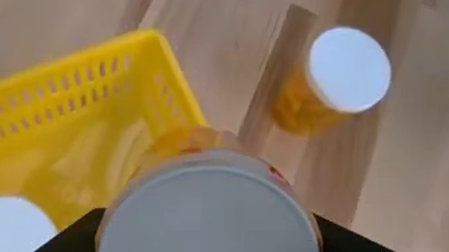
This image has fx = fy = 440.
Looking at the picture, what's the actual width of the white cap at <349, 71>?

4.5 centimeters

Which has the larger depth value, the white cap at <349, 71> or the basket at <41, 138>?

The basket

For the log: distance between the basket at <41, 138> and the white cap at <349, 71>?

17.5 centimeters

